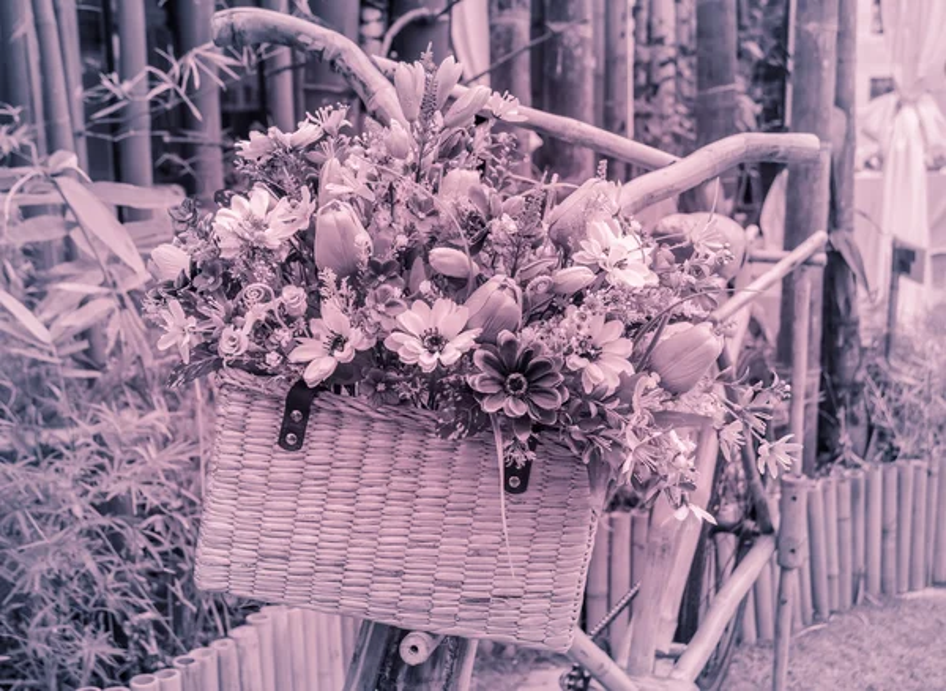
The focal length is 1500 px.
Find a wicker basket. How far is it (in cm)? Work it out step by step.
Pixel: (391, 522)
Opposite edges: (212, 475), (587, 567)
Apparent size = sqrt((587 - 212)^2 + (567 - 475)^2) = 386 px
True size ≈ 29.9 cm
Distance from the camera = focal length * true size / apparent size = 1500 * 29.9 / 386 = 116.2 cm
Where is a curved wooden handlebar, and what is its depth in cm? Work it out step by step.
Pixel: (540, 122)
Opposite edges: (213, 27), (809, 160)
Apparent size = sqrt((809 - 213)^2 + (160 - 27)^2) = 611 px
True size ≈ 56.1 cm
Distance from the camera = focal length * true size / apparent size = 1500 * 56.1 / 611 = 137.7 cm
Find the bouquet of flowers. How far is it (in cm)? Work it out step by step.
Pixel: (459, 292)
Opposite edges: (185, 207), (785, 392)
Apparent size = sqrt((785 - 185)^2 + (392 - 207)^2) = 628 px
True size ≈ 47.4 cm
Distance from the camera = focal length * true size / apparent size = 1500 * 47.4 / 628 = 113.2 cm
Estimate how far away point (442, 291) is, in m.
1.13
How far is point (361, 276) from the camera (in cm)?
111.7
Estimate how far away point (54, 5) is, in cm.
209.2
